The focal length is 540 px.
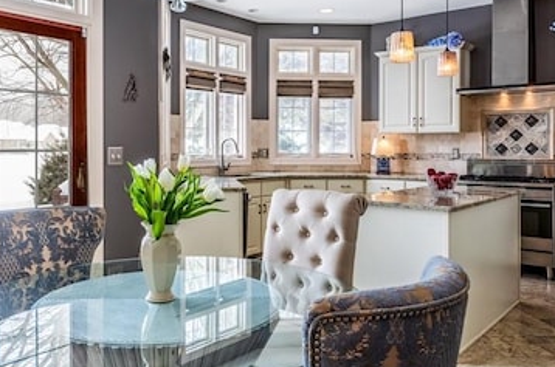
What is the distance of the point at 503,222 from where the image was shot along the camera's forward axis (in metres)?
4.00

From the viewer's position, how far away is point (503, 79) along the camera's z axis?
5591 millimetres

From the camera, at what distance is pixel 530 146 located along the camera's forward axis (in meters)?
5.78

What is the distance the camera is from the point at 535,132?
5738 mm

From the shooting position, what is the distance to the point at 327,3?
18.8ft

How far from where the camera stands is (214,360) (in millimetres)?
1451

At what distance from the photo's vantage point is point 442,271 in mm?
1186

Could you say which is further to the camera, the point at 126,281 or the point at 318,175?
the point at 318,175

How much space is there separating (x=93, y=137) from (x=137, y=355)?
2.27 metres

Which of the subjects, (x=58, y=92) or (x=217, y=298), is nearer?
(x=217, y=298)

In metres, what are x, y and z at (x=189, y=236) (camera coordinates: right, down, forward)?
(-0.72, 0.42, 4.35)

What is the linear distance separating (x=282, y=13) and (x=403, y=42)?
8.72 ft

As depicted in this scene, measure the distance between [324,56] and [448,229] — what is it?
13.3ft

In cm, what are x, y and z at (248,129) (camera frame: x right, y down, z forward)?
(-35, -66, 641)

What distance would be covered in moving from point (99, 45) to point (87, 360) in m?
2.51

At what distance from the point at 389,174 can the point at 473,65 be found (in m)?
1.51

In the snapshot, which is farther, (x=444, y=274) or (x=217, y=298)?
(x=217, y=298)

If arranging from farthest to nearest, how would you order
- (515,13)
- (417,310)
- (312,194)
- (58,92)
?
(515,13) > (58,92) > (312,194) > (417,310)

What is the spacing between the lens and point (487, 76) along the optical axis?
6.00 m

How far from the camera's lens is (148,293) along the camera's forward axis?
1916 millimetres

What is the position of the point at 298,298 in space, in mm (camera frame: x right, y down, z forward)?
(71, 410, 1989)

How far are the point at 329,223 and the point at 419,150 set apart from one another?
4.28 meters

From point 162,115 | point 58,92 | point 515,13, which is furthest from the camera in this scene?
point 515,13
